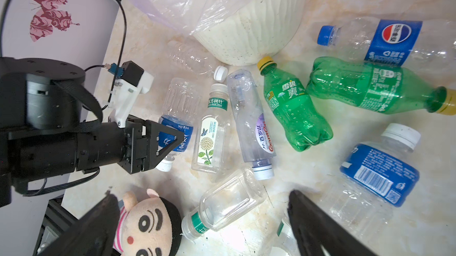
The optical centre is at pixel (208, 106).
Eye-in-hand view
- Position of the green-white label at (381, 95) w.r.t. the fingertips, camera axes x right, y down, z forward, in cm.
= [23.4, -5.9, 13.2]
